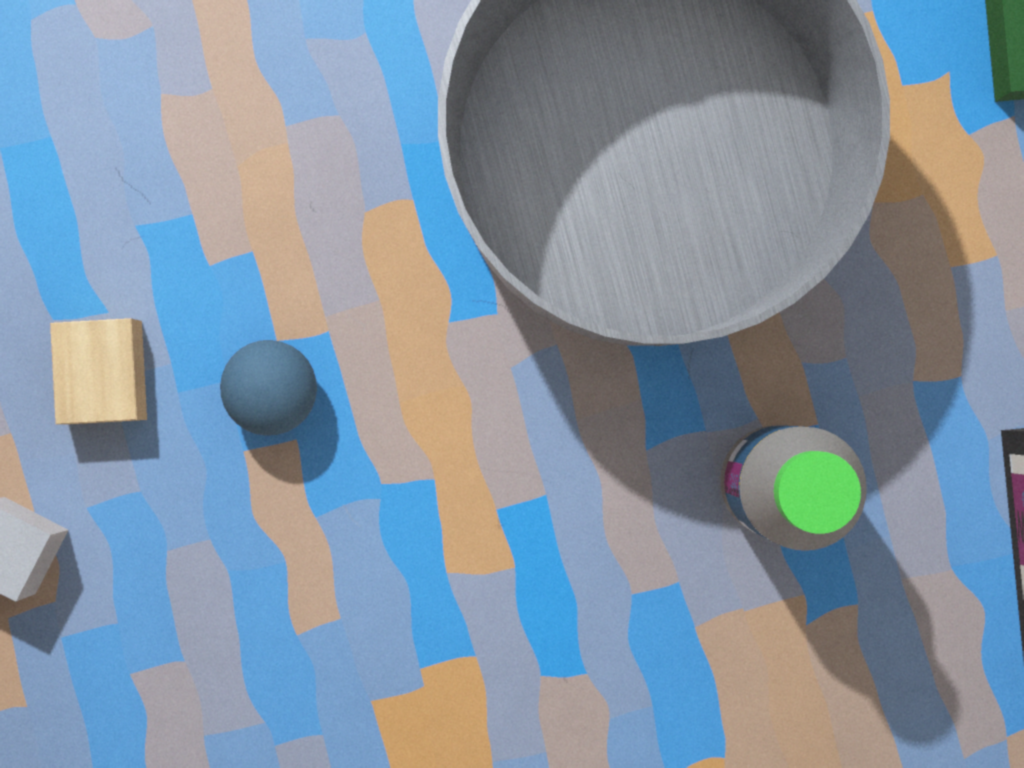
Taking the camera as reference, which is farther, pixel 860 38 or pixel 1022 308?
pixel 1022 308

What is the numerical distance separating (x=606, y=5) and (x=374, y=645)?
0.29m

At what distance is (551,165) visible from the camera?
773mm

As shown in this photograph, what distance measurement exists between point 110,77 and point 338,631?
0.26 m

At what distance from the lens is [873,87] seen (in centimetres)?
69.1

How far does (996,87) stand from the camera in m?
0.77

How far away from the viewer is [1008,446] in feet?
2.24

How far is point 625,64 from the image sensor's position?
773 mm

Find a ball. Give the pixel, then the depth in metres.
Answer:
(268, 387), 0.736 metres

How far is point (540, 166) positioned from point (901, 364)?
17.5 centimetres

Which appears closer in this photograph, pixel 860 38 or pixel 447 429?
pixel 860 38

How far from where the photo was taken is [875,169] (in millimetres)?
683

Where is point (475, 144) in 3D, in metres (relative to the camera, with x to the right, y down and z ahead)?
(-0.016, -0.102, 0.773)

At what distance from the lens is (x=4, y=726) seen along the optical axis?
773 mm

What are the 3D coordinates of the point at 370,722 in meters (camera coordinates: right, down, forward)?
(-0.060, 0.144, 0.773)

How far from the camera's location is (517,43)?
2.538 feet

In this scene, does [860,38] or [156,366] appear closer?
[860,38]

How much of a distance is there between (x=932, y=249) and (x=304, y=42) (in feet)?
0.93
